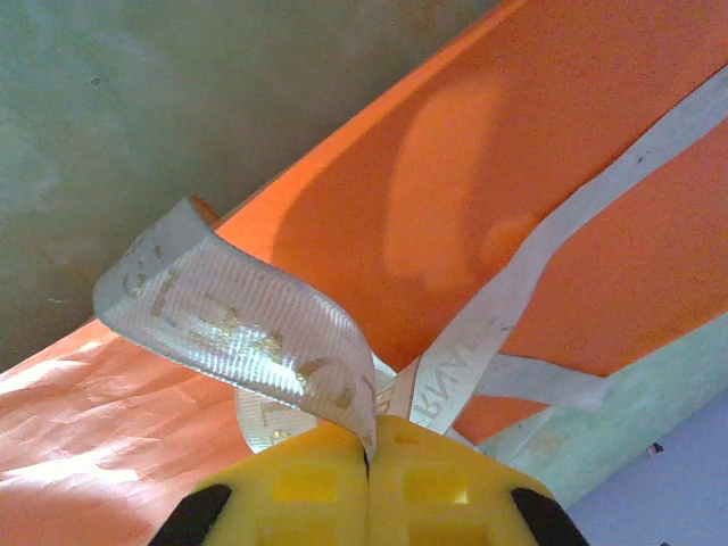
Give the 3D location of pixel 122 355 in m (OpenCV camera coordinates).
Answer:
(-0.062, 0.021, 0.115)

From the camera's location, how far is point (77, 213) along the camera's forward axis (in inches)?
4.46

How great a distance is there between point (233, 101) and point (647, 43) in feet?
0.391

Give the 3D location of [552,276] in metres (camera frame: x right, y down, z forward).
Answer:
(0.075, 0.002, 0.179)

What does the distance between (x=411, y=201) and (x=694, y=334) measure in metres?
0.389

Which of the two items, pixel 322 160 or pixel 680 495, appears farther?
pixel 680 495

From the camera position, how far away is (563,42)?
4.63 inches

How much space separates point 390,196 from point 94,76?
0.075 metres

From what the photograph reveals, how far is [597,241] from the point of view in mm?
176

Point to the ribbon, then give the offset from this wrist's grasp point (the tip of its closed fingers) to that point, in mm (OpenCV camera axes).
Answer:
(246,324), offset (-20, -21, -23)

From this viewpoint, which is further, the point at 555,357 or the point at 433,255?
the point at 555,357

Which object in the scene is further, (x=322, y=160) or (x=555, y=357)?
(x=555, y=357)

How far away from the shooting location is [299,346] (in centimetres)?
7.2

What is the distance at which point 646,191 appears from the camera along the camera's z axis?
0.549 feet

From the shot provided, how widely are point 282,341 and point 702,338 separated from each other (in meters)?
0.466

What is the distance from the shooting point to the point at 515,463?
0.389 meters

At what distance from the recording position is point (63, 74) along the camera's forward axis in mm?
95

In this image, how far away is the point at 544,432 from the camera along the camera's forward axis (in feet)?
1.216
